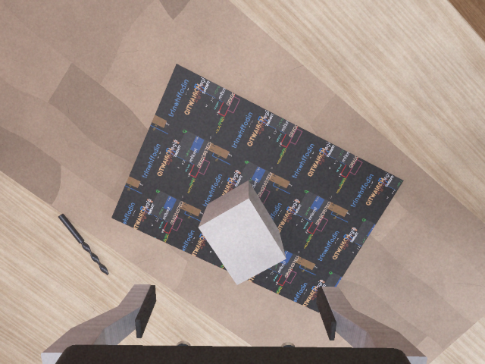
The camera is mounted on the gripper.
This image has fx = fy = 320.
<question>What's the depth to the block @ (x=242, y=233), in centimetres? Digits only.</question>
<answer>22.9</answer>
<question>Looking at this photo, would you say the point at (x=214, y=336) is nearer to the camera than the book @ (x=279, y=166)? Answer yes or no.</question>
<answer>no</answer>
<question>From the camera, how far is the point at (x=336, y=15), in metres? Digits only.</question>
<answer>0.256</answer>
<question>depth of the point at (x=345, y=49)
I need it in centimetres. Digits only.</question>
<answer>26.2</answer>
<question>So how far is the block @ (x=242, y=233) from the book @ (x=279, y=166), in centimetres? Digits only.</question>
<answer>7.5</answer>
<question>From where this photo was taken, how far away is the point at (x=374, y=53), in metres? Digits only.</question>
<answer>0.262</answer>
